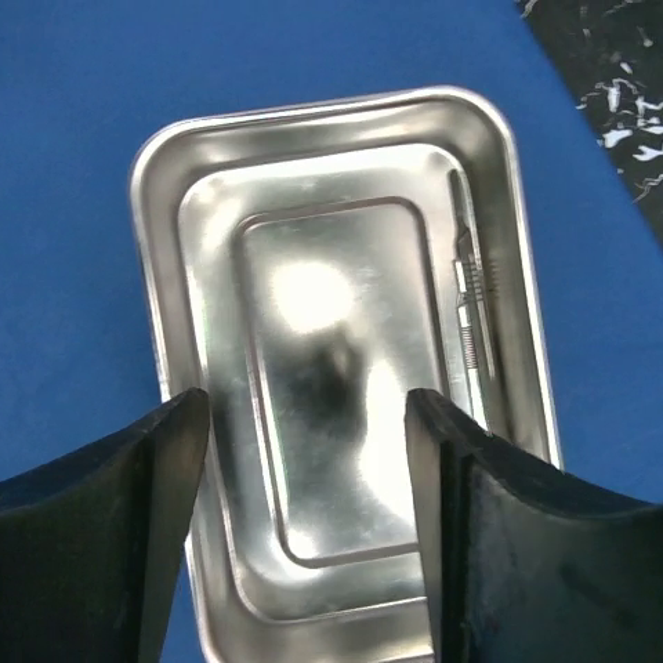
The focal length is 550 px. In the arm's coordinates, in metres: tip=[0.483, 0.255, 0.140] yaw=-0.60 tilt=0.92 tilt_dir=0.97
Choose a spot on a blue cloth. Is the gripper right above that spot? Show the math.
Blue cloth: at (28, 102)
Spot straight below the gripper: (312, 381)
Error right in the picture ≈ -0.137 m
Error up in the picture ≈ 0.133 m
Picture right, in the arm's axes = (cos(yaw), sin(yaw)) = (cos(-0.60), sin(-0.60)) = (0.825, -0.565)
Picture up, in the arm's axes = (-sin(yaw), cos(yaw)) = (0.565, 0.825)
Move = error right × picture right + error up × picture up = -0.137 × (0.825, -0.565) + 0.133 × (0.565, 0.825) = (-0.038, 0.187) m
New position = tip + move = (0.483, 0.255) + (-0.038, 0.187) = (0.445, 0.442) m
Length of the move = √((-0.038)² + 0.187²) = 0.191 m
Lined up (within 0.02 m)? 0.191 ≥ 0.02, so no
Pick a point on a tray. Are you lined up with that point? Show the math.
Tray: at (336, 249)
Spot straight below the gripper: (312, 381)
Error right in the picture ≈ 0.012 m
Error up in the picture ≈ 0.064 m
Picture right, in the arm's axes = (cos(yaw), sin(yaw)) = (cos(-0.60), sin(-0.60)) = (0.825, -0.565)
Picture up, in the arm's axes = (-sin(yaw), cos(yaw)) = (0.565, 0.825)
Move = error right × picture right + error up × picture up = 0.012 × (0.825, -0.565) + 0.064 × (0.565, 0.825) = (0.046, 0.046) m
New position = tip + move = (0.483, 0.255) + (0.046, 0.046) = (0.529, 0.301) m
Length of the move = √(0.046² + 0.046²) = 0.065 m
Lined up (within 0.02 m)? 0.065 ≥ 0.02, so no
